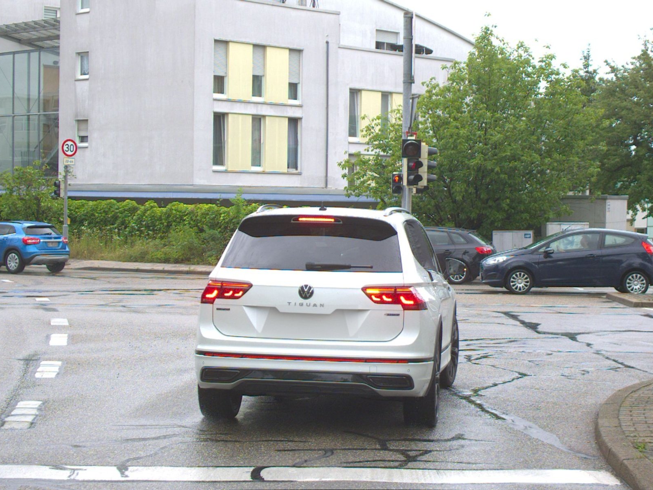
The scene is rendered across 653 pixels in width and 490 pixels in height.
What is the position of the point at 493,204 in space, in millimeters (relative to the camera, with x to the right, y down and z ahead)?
(4795, -1156, 40089)

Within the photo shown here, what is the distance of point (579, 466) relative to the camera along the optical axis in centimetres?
913

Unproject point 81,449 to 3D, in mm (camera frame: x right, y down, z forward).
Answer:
(-1633, 1356, 9343)

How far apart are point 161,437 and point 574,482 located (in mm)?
3103

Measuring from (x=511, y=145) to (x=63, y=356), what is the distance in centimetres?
2569

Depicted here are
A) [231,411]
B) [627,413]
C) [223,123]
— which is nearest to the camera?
[231,411]

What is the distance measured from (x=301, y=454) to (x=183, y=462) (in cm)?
81

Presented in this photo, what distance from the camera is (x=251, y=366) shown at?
31.5 ft

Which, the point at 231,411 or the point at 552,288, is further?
the point at 552,288

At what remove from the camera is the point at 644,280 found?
98.4ft

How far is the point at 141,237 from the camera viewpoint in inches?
1868

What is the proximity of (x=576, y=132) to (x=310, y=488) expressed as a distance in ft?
107

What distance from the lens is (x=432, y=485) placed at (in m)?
8.51

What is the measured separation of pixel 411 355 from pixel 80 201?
138 ft

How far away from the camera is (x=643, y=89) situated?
198 ft

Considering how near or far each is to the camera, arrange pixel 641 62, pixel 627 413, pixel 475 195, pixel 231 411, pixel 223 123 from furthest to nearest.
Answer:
pixel 641 62
pixel 223 123
pixel 475 195
pixel 627 413
pixel 231 411

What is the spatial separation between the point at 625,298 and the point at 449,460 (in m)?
19.8

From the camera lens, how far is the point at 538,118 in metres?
40.5

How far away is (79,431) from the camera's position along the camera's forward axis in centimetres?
997

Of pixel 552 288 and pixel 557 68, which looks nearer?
pixel 552 288

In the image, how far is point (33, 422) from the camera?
10538 mm

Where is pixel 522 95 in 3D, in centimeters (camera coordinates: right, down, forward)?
(558, -422, 3980)

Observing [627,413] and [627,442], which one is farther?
[627,413]
